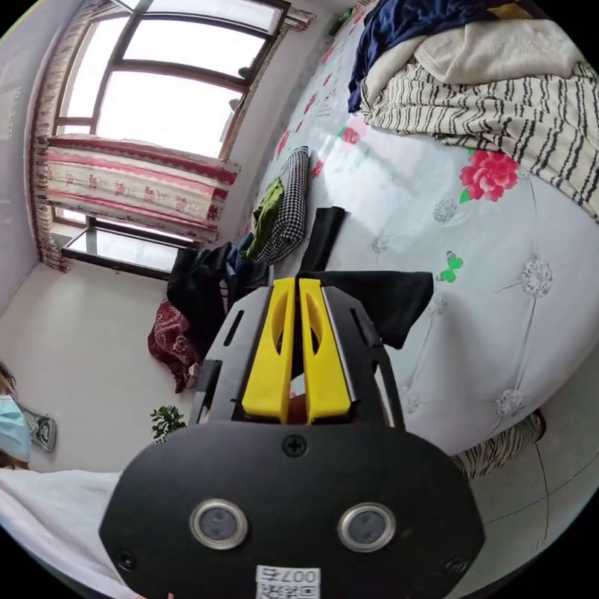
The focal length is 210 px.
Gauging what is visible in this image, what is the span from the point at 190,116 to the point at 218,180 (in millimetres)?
976

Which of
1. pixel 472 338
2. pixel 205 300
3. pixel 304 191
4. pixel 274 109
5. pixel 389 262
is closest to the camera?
pixel 472 338

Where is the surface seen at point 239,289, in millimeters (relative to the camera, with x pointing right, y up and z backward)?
(-313, 48, -1054)

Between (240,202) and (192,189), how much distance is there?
0.60 m

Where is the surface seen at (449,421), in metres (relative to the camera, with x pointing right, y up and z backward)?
(0.202, -0.166, -0.213)

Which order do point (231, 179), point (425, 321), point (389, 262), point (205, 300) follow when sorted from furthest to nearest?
point (231, 179)
point (205, 300)
point (389, 262)
point (425, 321)

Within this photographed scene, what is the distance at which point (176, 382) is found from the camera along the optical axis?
6.674 ft

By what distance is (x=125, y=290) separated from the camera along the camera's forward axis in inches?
81.12

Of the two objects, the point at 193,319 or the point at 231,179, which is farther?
the point at 231,179

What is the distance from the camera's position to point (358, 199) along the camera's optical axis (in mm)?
497

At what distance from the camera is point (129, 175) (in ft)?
5.46

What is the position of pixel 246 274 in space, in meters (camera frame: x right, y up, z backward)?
(-0.265, 0.121, -1.019)

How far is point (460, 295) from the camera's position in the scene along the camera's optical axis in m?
0.24

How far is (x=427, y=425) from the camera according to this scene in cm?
24.0

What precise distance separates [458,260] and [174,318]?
230.3 cm

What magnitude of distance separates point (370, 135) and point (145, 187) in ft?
8.44

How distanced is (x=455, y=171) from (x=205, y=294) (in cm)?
106.8

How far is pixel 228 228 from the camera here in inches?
97.44

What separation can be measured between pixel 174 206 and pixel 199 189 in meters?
0.38

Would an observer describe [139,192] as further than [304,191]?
Yes

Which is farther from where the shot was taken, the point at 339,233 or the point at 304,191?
the point at 304,191

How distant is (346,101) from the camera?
636 millimetres

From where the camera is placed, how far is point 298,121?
1.25 m
